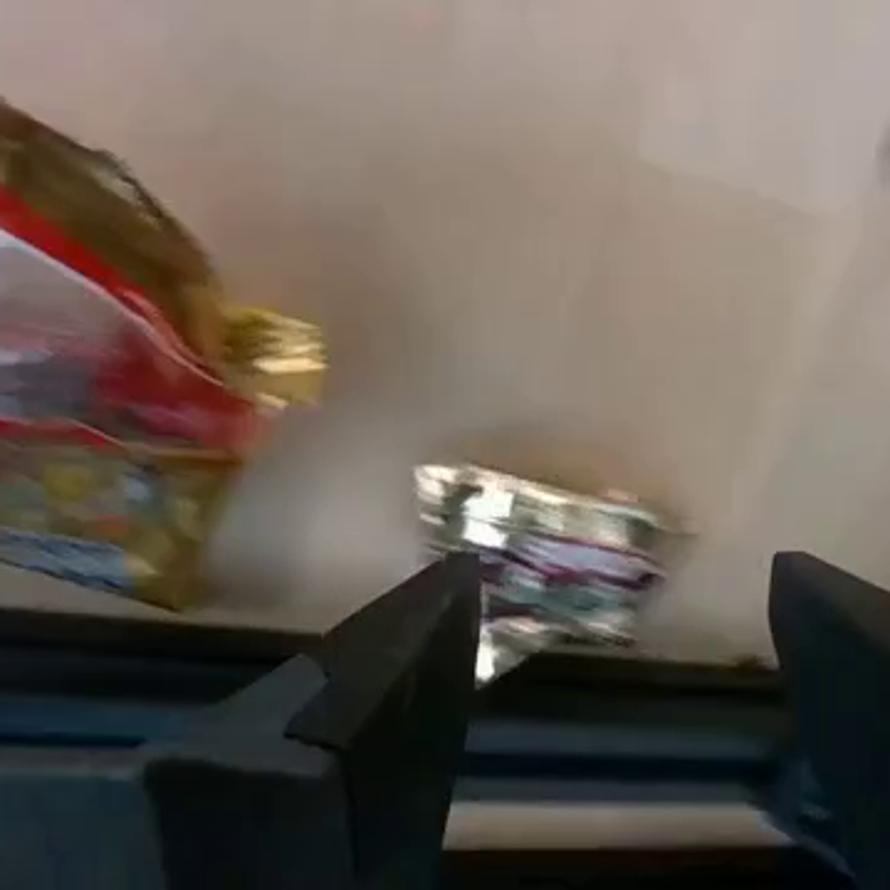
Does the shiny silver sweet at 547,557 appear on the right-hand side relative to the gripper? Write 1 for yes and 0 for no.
0
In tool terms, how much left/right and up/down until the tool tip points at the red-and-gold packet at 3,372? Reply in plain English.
Correction is 8.3 cm left and 3.0 cm up.
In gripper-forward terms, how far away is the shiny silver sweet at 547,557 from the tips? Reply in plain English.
3.6 cm.
